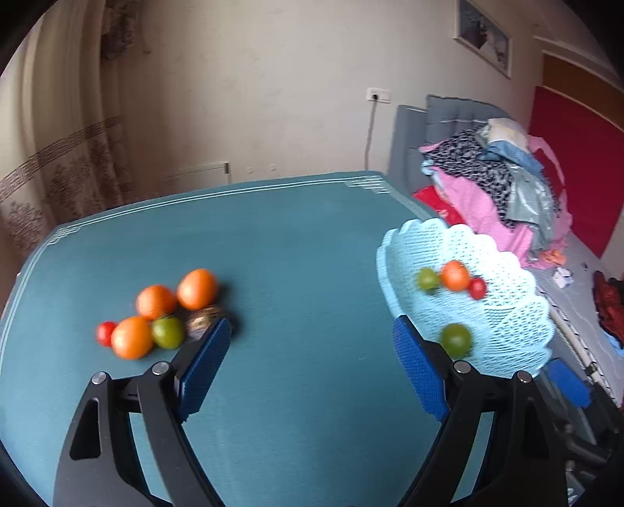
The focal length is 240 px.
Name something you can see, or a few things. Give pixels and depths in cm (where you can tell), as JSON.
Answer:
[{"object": "green fruit", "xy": [168, 332], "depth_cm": 17.1}, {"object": "small red fruit", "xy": [105, 334]}, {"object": "light blue lattice basket", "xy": [507, 343], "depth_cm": 18.1}, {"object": "dark brown fruit", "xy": [203, 318], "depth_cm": 18.4}, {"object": "teal table", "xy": [293, 254], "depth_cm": 29.3}]

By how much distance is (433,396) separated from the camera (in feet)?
0.21

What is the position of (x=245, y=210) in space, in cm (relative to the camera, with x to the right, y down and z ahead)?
(-10.1, -7.0, 36.3)

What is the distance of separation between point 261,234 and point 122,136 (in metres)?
1.22

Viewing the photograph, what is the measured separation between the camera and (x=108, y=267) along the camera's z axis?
0.788ft

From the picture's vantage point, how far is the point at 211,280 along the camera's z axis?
212 millimetres

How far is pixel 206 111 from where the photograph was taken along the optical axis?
1024 mm

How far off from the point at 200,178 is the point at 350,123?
0.98 metres

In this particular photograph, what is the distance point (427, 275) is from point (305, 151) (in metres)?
1.32

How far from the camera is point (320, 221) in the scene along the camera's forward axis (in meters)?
0.35

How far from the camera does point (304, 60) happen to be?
39.68 inches

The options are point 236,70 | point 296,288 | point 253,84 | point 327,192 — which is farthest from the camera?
point 253,84

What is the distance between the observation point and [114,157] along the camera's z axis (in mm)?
852

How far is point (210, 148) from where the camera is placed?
116.4 cm

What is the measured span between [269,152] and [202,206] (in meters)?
1.07

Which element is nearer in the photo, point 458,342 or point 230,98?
point 458,342

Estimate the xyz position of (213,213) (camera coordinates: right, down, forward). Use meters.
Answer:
(-0.152, -0.067, 0.354)

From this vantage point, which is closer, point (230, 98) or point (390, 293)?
point (390, 293)
